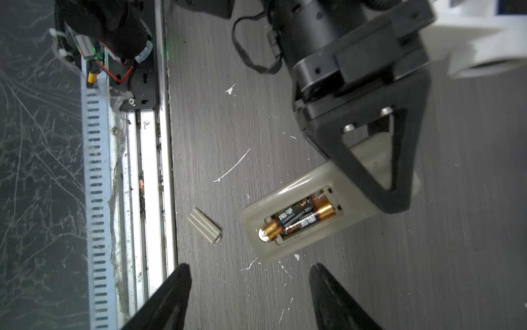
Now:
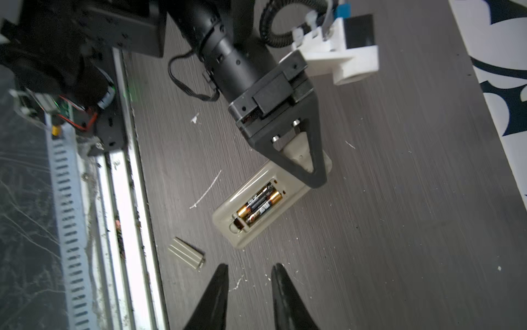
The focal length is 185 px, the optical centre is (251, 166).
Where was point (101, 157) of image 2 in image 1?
[132, 114]
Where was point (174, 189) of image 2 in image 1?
[200, 159]
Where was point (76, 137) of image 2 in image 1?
[109, 88]
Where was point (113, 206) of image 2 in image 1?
[139, 165]
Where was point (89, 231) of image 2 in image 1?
[114, 185]
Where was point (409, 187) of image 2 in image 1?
[446, 203]
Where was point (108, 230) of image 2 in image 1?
[131, 188]
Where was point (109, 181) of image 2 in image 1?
[137, 140]
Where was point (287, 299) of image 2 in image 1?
on the gripper
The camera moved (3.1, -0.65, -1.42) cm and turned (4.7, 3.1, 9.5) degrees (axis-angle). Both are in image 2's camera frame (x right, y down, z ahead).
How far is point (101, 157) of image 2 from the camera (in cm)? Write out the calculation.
Match in image 1: (132, 114)
Lens distortion: small
With the camera's turn undone = (132, 114) rotated by (-4.7, -3.1, -9.5) degrees = (113, 150)
Shift in x = 113 − 101 = 12 px
Pixels from centre = 113 − 251 = -138 px
Depth = (focal length × move right − pixels from centre × move ahead) ÷ shift = (185 × 3.1 − (-138) × (-1.42)) ÷ 12 = (573.5 − 195.96) ÷ 12 = 377.54 ÷ 12 = 31.5 cm
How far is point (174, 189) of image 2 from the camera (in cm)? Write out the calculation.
Match in image 1: (200, 159)
Lens distortion: small
With the camera's turn undone = (200, 159) rotated by (-4.7, -3.1, -9.5) degrees = (190, 184)
Shift in x = 190 − 174 = 16 px
Pixels from centre = 190 − 251 = -61 px
Depth = (focal length × move right − pixels from centre × move ahead) ÷ shift = (185 × 3.1 − (-61) × (-1.42)) ÷ 16 = (573.5 − 86.62) ÷ 16 = 486.88 ÷ 16 = 30.4 cm
